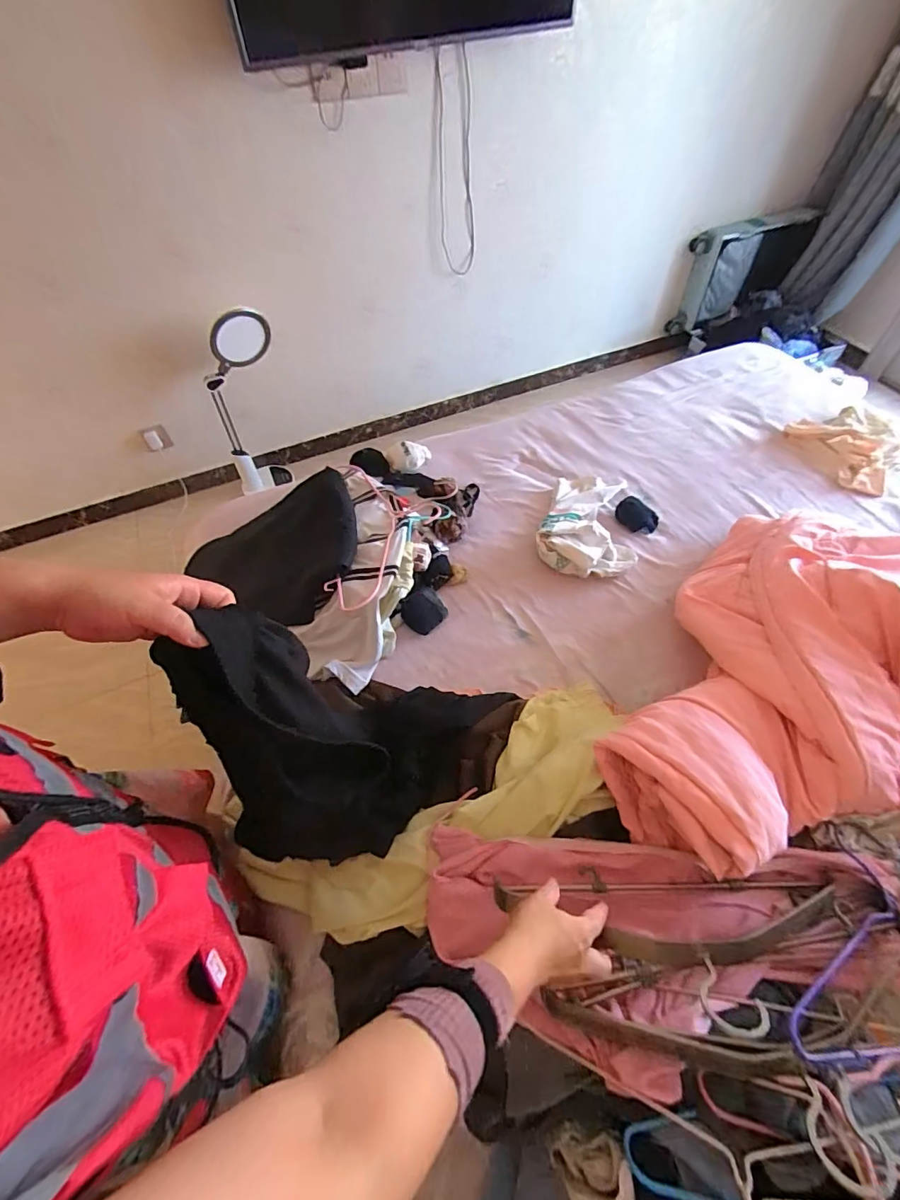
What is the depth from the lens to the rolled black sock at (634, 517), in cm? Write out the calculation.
Edge pixels: (617, 502), (654, 532)
Actual span parallel to the image plane ≈ 10.7 cm
Span in the image = √((654 - 617)² + (532 - 502)²) = 48 px
Focal length ≈ 480 px
Depth = focal length × actual span / span in the image = 480 × 10.7 / 48 = 107.0 cm
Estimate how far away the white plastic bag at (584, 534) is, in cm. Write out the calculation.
Edge pixels: (585, 478), (585, 578)
Actual span parallel to the image plane ≈ 22.1 cm
Span in the image = 578 - 478 = 100 px
Depth = focal length × actual span / span in the image = 480 × 22.1 / 100 = 106.1 cm
